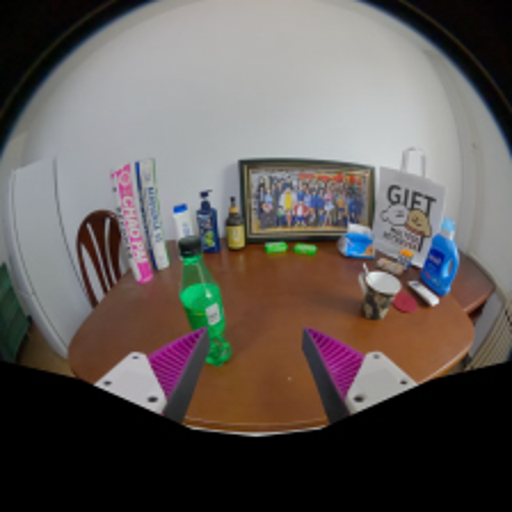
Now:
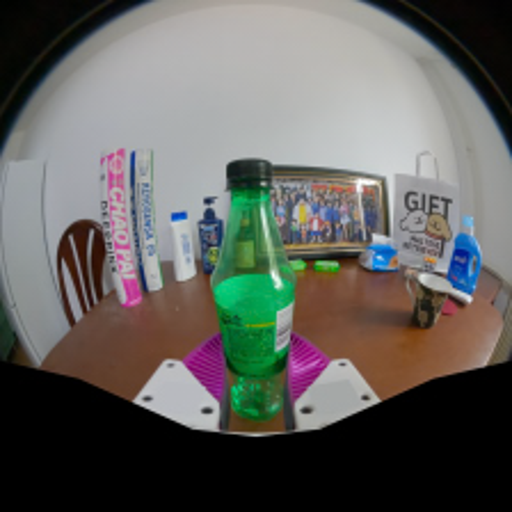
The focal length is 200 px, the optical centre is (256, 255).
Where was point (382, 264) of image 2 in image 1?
[357, 251]
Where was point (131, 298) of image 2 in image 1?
[144, 276]
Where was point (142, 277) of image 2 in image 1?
[152, 259]
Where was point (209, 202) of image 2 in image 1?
[204, 195]
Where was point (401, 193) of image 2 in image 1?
[384, 185]
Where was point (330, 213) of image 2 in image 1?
[314, 201]
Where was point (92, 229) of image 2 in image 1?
[108, 218]
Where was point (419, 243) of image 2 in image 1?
[398, 235]
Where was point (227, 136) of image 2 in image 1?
[221, 130]
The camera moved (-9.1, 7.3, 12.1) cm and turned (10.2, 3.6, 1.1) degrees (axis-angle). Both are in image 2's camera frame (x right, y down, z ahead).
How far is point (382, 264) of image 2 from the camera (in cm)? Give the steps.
In image 1: (357, 251)
Lens distortion: too large to triangulate
Depth by eye ≈ 58.1 cm
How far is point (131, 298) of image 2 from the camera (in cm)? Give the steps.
In image 1: (144, 276)
Lens distortion: too large to triangulate
Depth by eye ≈ 42.4 cm
